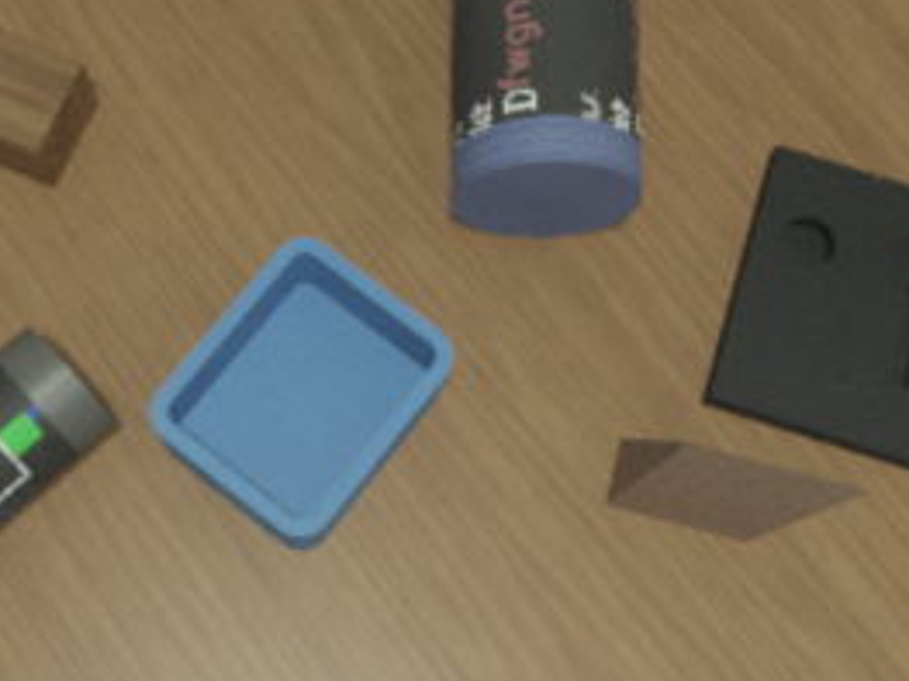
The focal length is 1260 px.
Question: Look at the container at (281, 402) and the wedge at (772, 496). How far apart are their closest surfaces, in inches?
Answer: 2.5 inches

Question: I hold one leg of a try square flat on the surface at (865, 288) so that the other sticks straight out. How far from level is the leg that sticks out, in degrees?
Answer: 90 degrees

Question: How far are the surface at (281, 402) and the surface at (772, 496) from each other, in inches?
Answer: 6.3 inches

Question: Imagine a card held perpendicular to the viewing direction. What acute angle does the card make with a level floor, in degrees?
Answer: 18 degrees

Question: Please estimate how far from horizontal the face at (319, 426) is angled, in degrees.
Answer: 0 degrees

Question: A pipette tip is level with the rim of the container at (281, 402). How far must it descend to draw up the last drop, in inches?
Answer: 1.1 inches

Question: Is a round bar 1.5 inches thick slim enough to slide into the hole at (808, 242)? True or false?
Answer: false

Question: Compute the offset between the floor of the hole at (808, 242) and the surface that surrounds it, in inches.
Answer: 0.3 inches

